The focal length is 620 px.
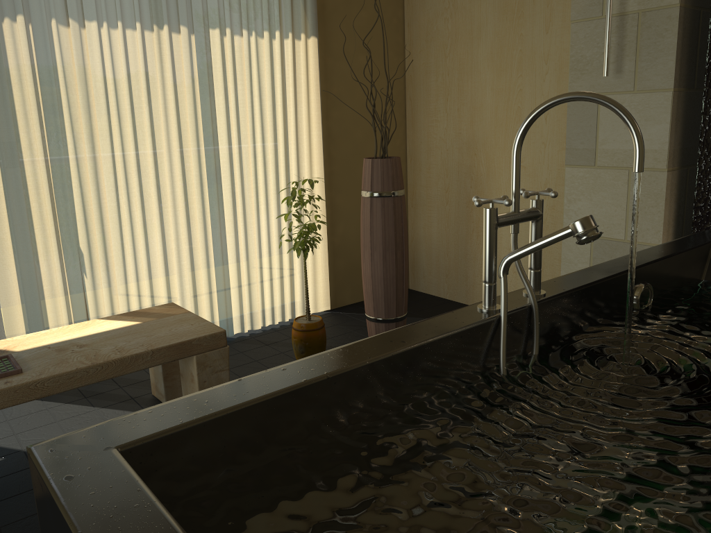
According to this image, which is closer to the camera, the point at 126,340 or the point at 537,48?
the point at 126,340

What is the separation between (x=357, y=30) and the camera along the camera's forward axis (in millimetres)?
3674

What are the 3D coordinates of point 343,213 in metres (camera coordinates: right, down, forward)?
(-0.08, -0.27, 3.82)

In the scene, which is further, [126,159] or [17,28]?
[126,159]

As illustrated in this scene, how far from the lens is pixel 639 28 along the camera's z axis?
96.2 inches

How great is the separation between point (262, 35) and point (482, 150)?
1381 millimetres

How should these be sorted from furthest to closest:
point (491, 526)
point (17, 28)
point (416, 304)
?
1. point (416, 304)
2. point (17, 28)
3. point (491, 526)

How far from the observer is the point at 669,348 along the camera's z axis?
139 centimetres

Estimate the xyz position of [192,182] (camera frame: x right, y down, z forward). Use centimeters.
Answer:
(-82, -38, 312)

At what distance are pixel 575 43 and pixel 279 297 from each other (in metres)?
2.03

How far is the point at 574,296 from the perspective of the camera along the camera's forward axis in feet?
4.89

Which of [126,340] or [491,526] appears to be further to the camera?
[126,340]

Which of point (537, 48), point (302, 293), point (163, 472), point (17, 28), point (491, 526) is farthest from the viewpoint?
point (302, 293)

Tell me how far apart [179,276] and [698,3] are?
8.57 feet

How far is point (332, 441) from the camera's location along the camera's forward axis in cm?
105

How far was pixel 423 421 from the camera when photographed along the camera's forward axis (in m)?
1.10

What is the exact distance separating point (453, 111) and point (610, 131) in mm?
1237

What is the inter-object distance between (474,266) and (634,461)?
2.84 metres

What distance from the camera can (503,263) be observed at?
130 centimetres

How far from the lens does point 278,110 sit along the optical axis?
3363 millimetres

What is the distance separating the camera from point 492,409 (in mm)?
1135

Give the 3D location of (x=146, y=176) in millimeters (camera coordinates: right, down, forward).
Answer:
(-1010, -388, 2969)

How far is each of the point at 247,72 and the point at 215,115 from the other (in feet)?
1.00
